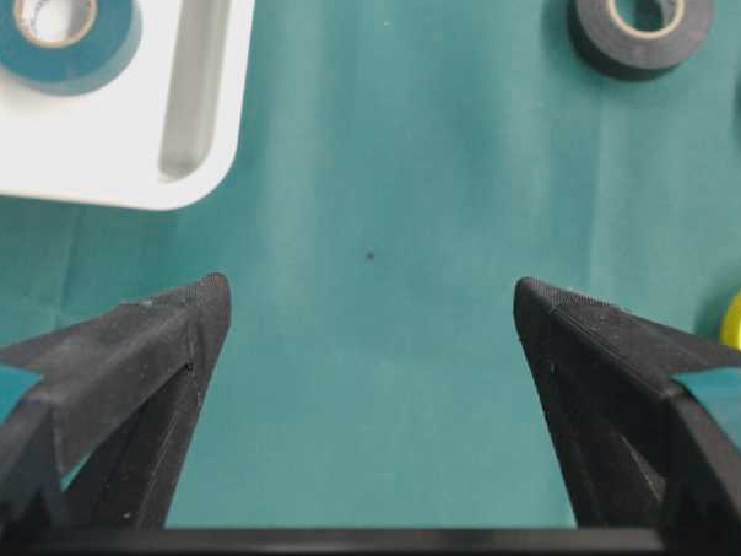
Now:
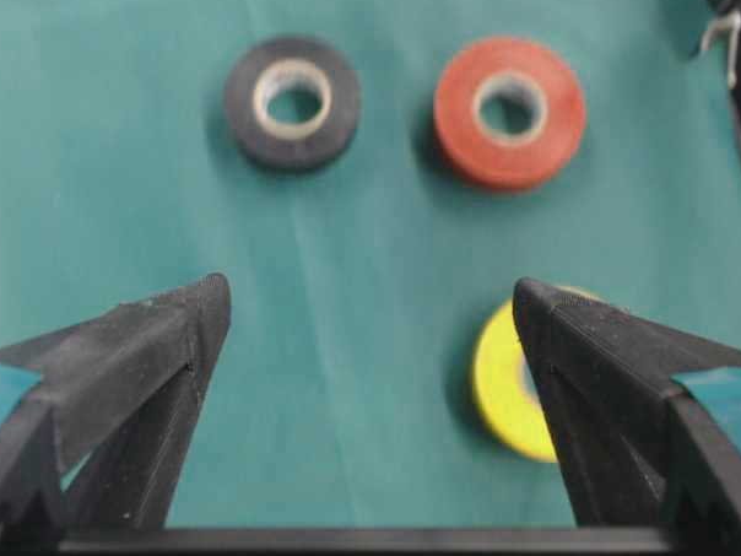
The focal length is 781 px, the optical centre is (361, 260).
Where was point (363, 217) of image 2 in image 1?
[670, 139]
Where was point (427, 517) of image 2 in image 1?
hidden
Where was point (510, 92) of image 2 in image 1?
out of view
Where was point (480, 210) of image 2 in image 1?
out of view
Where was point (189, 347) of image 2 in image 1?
on the gripper
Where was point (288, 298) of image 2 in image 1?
[577, 192]
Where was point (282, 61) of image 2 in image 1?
out of view
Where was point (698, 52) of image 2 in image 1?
out of view
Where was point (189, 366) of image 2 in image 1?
on the gripper
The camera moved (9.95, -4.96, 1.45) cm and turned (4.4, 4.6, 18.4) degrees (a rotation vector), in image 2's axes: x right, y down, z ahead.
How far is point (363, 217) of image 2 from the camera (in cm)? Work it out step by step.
In image 1: (670, 139)
Lens distortion: small
Without the rotation = (670, 139) rotated by (-4.4, -4.6, -18.4) degrees = (555, 123)
Shift in x = 555 - 363 = 192 px
Pixels from centre = 555 - 361 = 194 px
Depth = (focal length × move right - pixels from centre × move ahead) / shift = (781 × 9.95 - 194 × 1.45) / 192 = (7770.95 - 281.3) / 192 = 7489.65 / 192 = 39.0 cm
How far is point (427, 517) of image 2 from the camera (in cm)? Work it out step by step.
In image 1: hidden, so can't triangulate
Depth ≈ 35.9 cm
